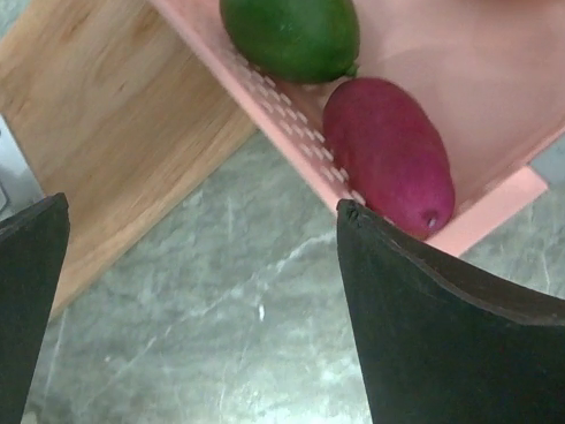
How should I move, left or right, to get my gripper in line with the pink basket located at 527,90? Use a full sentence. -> Relative to the gripper, the pink basket located at 527,90 is on the right.
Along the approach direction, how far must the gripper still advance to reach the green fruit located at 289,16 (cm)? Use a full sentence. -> Projected onto the approach axis, the distance from the fingertips to the green fruit located at 289,16 comes to 13.4 cm.
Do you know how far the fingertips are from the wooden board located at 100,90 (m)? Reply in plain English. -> Straight-line range from the fingertips to the wooden board located at 100,90: 0.243 m.
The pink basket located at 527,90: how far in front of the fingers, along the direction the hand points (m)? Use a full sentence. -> The approach depth from the fingertips to the pink basket located at 527,90 is about 0.101 m.
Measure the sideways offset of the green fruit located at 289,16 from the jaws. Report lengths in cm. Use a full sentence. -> The lateral offset of the green fruit located at 289,16 from the gripper fingertips is 4.2 cm to the right.
